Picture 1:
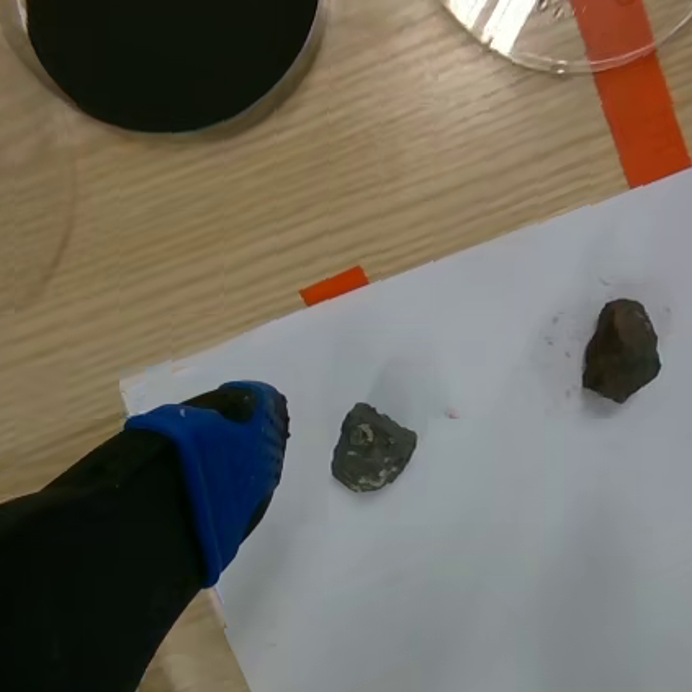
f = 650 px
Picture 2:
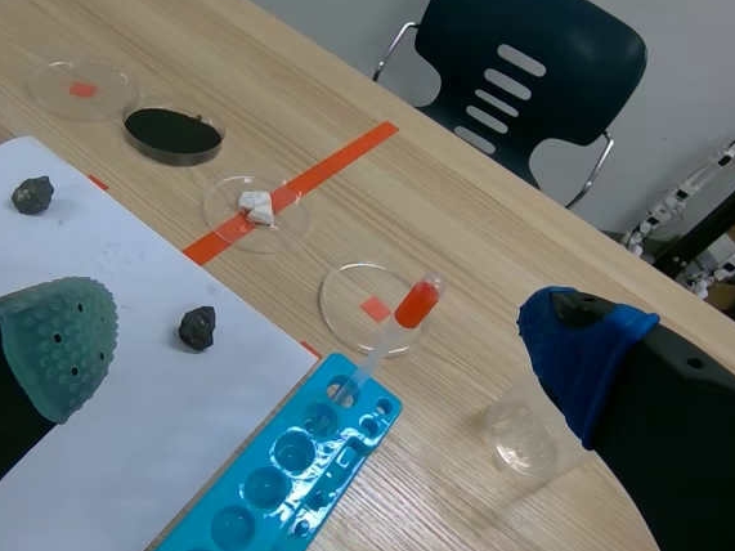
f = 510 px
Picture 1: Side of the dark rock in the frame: right.
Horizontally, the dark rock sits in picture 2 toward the left.
